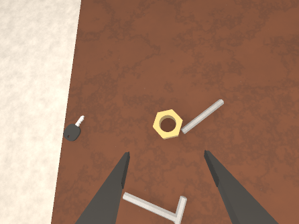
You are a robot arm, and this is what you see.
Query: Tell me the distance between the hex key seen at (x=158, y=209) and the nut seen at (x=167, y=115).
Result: 127 mm
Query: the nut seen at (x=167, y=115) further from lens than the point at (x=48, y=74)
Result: No
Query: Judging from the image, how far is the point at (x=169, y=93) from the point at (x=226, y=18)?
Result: 177 mm
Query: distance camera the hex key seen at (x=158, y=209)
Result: 209 mm
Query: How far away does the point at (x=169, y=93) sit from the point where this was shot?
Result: 253 mm
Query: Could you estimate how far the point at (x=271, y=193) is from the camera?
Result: 197 mm
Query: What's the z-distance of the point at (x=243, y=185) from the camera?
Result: 205 mm
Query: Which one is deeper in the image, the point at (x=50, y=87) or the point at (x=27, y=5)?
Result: The point at (x=27, y=5)
